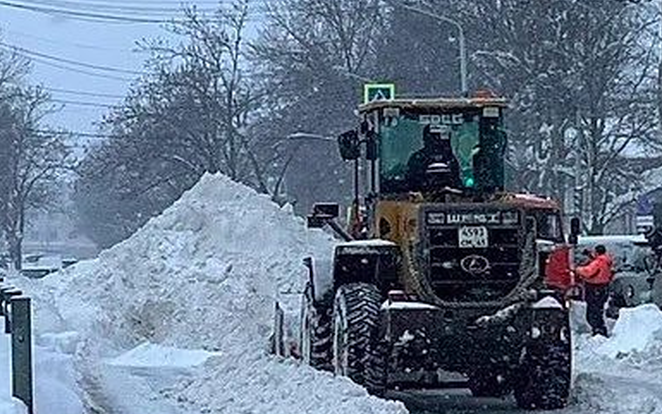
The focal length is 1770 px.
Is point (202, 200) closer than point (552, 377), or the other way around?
point (552, 377)

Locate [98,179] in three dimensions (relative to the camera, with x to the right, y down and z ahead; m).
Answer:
(-8.18, -0.97, 62.01)

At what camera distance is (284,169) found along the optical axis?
60942mm

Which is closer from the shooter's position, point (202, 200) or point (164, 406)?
point (164, 406)

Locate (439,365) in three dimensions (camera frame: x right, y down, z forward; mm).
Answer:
(1076, 1573, 17606)

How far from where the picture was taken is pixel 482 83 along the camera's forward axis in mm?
50168

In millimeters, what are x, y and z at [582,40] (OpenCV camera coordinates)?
(6805, -4525, 48314)

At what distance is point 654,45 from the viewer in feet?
187

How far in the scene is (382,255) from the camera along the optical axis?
59.6 ft

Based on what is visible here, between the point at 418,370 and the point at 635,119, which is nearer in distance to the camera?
the point at 418,370

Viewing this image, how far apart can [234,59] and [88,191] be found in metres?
16.9

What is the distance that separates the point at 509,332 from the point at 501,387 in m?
1.74

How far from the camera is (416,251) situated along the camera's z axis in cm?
1772

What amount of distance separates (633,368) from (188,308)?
344 inches

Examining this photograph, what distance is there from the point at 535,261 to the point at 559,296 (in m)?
0.70

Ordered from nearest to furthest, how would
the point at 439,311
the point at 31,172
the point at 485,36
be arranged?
the point at 439,311 < the point at 485,36 < the point at 31,172

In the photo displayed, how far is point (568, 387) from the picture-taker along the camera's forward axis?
1789 cm

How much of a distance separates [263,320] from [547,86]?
21.4 meters

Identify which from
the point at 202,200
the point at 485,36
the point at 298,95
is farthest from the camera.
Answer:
the point at 298,95

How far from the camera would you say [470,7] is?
48.4 meters

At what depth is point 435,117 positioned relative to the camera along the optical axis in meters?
19.2

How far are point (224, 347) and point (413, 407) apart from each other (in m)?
9.39

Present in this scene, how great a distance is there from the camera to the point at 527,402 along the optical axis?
18.1 m
